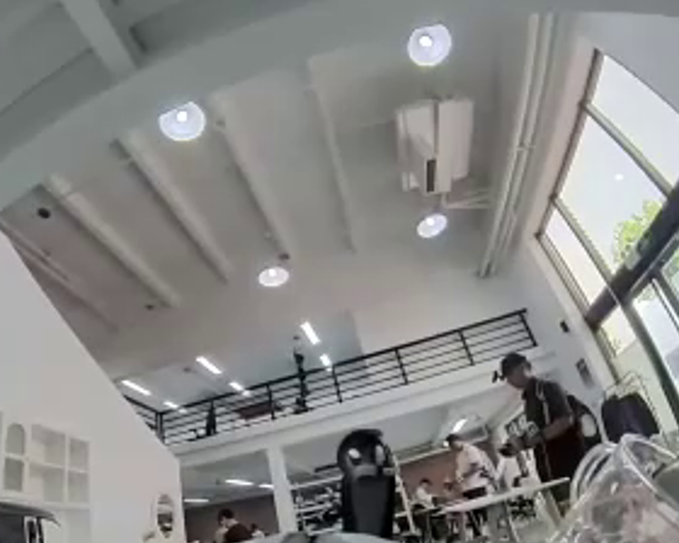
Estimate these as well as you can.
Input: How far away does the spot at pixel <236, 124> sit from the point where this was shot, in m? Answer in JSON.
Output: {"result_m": 5.27}
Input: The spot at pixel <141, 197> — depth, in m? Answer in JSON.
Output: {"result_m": 5.75}
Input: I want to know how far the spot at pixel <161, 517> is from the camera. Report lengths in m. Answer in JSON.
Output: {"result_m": 3.35}
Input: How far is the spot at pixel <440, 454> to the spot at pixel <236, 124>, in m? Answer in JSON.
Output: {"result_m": 7.23}
